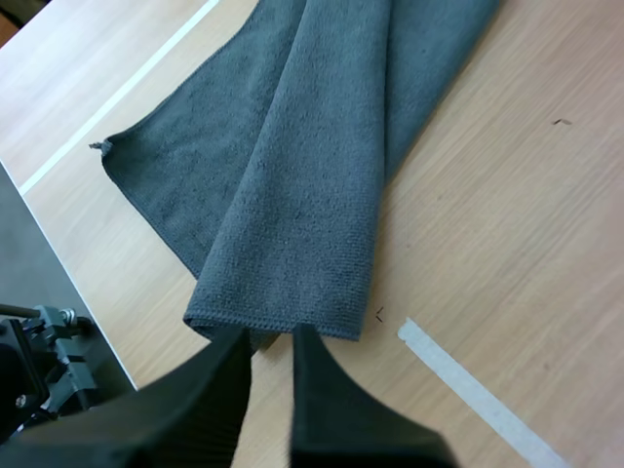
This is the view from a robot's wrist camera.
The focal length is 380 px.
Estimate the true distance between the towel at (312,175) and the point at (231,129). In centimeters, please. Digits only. 9.5
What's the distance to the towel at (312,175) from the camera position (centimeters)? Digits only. 22.7
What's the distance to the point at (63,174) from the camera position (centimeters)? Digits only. 33.1
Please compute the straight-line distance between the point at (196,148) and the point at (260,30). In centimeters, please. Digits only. 11.5
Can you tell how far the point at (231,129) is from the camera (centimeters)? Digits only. 28.5
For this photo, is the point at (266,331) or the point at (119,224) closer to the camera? point at (266,331)
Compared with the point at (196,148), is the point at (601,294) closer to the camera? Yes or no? Yes.
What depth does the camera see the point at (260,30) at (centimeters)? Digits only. 31.1
